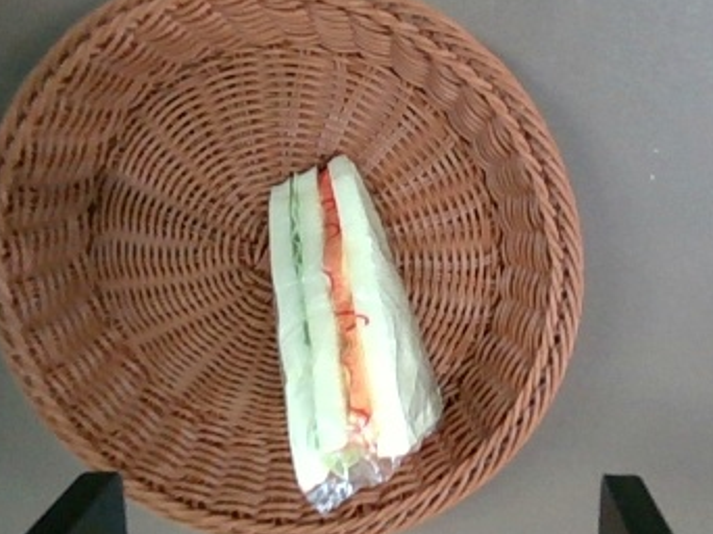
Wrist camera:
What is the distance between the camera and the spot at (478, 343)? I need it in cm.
43.1 cm.
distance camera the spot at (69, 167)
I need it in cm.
41.9 cm.
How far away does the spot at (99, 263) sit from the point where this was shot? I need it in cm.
45.0 cm.
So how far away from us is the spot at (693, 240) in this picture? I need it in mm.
416 mm.
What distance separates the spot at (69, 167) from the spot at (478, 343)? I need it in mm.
228 mm.
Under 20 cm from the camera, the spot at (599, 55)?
No.
